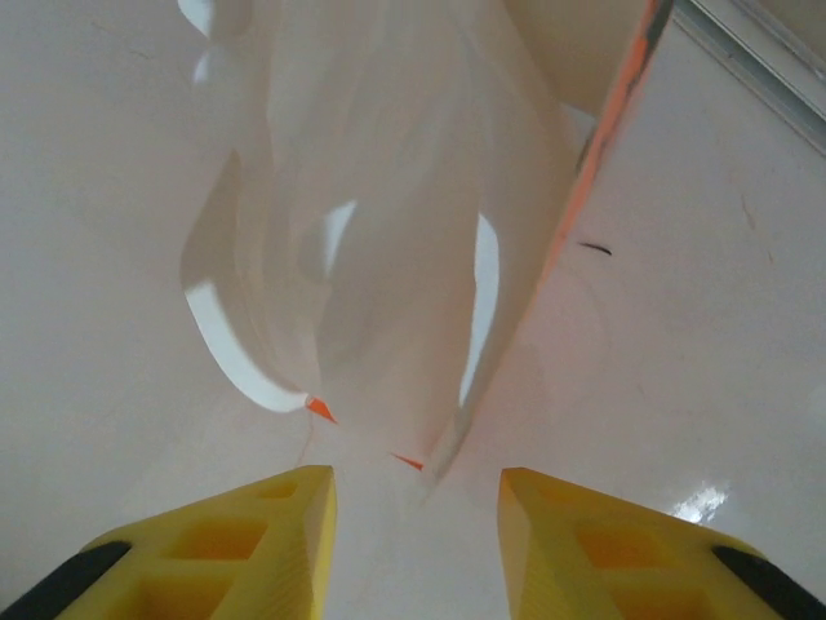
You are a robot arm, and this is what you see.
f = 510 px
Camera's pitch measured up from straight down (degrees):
8
